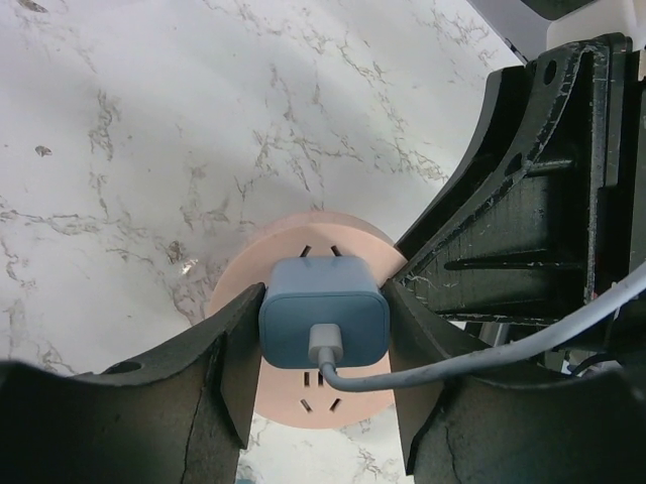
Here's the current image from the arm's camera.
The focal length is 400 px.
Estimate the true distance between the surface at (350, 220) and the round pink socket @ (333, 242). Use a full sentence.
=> The real-world distance between the surface at (350, 220) and the round pink socket @ (333, 242) is approximately 1.6 cm.
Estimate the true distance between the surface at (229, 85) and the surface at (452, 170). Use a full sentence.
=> The real-world distance between the surface at (229, 85) and the surface at (452, 170) is approximately 19.9 cm.
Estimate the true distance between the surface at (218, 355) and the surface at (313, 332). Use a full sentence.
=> The real-world distance between the surface at (218, 355) and the surface at (313, 332) is approximately 4.2 cm.
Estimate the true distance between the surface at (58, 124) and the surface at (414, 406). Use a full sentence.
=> The real-world distance between the surface at (58, 124) and the surface at (414, 406) is approximately 22.4 cm.
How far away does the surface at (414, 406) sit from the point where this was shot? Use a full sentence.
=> The surface at (414, 406) has a depth from the camera of 10.1 cm.
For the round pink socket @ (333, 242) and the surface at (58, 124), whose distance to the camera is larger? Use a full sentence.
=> Seen from the camera, of the round pink socket @ (333, 242) and the surface at (58, 124) the further one is the surface at (58, 124).
